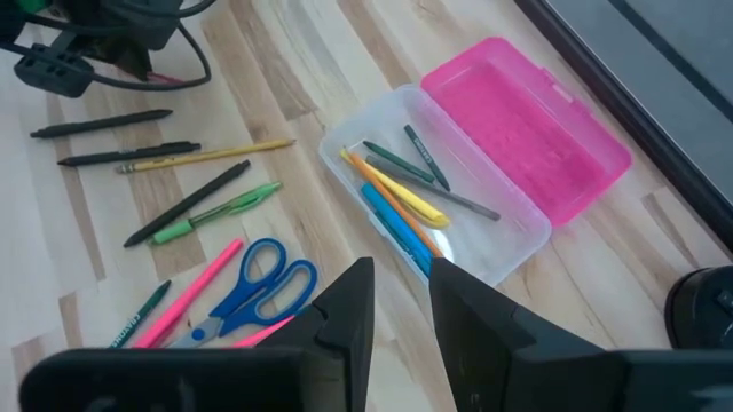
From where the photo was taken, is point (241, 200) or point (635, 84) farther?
point (635, 84)

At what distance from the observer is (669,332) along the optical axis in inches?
13.93

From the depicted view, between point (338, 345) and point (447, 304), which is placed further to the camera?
point (447, 304)

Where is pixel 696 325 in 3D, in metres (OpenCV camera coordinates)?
(0.297, 0.106, 0.333)

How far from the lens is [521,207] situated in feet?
1.202

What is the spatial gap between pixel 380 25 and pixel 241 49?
0.592ft

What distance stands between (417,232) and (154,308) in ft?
0.845

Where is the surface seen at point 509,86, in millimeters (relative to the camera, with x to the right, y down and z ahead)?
(171, -148, 447)

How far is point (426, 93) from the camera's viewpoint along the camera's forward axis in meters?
0.435

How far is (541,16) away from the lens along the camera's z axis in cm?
48.7

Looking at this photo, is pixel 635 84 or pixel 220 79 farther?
pixel 635 84

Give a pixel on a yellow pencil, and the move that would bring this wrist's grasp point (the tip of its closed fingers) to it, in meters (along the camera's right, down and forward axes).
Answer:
(206,156), offset (-0.183, -0.075, 0.289)

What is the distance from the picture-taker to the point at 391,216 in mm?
372

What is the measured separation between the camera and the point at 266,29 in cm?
47.3

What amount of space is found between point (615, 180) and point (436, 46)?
0.262 m

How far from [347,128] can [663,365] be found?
0.400 metres

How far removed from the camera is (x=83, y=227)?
36.7cm

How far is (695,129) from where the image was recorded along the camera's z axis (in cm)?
46.6
